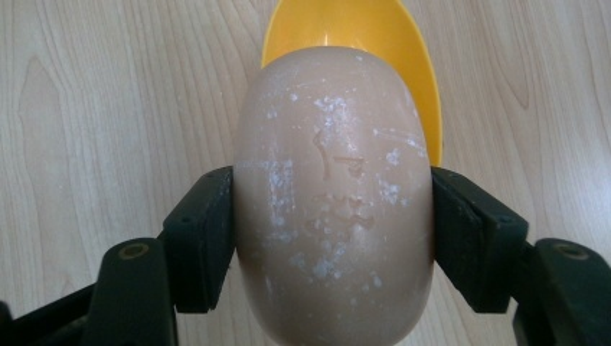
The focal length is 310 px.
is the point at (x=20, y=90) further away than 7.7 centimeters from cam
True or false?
true
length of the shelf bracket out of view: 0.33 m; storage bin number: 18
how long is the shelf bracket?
the shelf bracket is listed as 0.33 m long.
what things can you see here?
soap bar, yellow dish, black gripper, wooden surface
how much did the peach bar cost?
i can't tell its price from the photo.
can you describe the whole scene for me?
a black gripper is holding a pale peach, rounded bar that looks like soap, with white specks and worn markings on it. a smooth yellow dish or scoop is partly hidden behind it. underneath is a light wood-grain surface.
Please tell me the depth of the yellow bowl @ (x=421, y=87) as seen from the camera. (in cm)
~13.1 centimeters
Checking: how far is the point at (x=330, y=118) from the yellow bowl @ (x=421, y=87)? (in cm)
~7.7 centimeters
